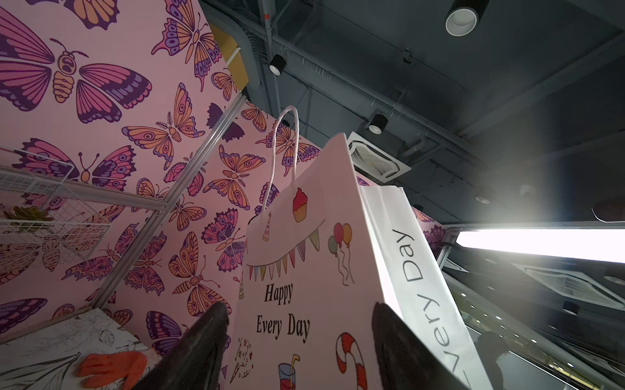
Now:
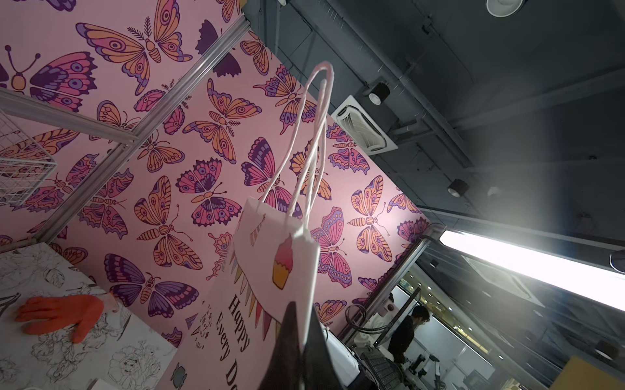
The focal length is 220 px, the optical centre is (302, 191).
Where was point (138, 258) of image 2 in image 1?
[174, 311]
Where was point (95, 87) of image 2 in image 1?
[135, 169]
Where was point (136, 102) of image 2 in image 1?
[165, 175]
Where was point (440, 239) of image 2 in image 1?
[457, 241]
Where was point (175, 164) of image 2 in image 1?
[199, 220]
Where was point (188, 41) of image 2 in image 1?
[200, 121]
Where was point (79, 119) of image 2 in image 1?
[124, 195]
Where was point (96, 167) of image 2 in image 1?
[137, 235]
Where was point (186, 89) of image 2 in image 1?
[202, 157]
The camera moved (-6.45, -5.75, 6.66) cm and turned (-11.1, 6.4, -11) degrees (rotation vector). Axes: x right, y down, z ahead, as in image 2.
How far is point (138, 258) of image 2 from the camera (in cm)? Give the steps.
Match in image 1: (174, 311)
Lens distortion: small, but non-square pixels can throw off triangulation
Depth by eye ≈ 74.2 cm
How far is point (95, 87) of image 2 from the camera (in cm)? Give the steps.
Match in image 1: (135, 169)
Lens distortion: small, but non-square pixels can throw off triangulation
Depth by eye ≈ 50.9 cm
